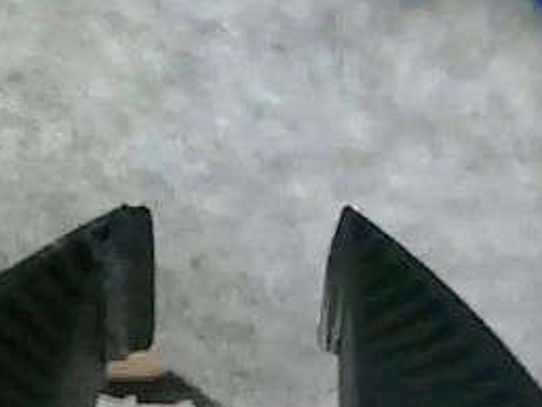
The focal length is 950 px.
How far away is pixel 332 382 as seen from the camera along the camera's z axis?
0.25 meters

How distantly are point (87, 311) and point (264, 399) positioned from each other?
145 millimetres

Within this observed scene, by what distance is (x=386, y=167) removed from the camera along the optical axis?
0.18 metres

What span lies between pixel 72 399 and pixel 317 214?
0.10 metres

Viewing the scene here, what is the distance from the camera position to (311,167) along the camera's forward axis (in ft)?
0.61

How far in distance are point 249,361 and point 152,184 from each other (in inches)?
2.59

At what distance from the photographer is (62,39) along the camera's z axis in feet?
0.55

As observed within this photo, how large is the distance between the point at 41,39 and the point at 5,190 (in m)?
0.05

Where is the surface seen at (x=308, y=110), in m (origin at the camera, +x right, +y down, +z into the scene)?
(0.007, -0.017, 0.175)

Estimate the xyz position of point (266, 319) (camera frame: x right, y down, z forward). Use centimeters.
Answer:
(-0.1, 2.7, 22.7)

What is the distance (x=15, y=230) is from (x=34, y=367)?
0.375 feet

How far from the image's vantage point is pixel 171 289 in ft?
0.73

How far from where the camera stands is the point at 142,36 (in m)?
0.16

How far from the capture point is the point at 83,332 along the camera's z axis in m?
0.11

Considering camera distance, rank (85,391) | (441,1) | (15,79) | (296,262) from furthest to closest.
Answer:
(296,262)
(15,79)
(441,1)
(85,391)

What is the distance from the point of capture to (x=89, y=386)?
0.12 metres

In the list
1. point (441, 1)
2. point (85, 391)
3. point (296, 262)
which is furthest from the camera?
point (296, 262)

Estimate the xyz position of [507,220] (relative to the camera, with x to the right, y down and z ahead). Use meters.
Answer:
(0.047, 0.003, 0.194)

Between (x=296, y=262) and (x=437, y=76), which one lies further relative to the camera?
(x=296, y=262)

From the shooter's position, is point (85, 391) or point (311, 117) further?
point (311, 117)

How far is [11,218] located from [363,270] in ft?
0.36

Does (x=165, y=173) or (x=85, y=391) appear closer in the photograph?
(x=85, y=391)

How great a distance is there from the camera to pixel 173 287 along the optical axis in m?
0.22
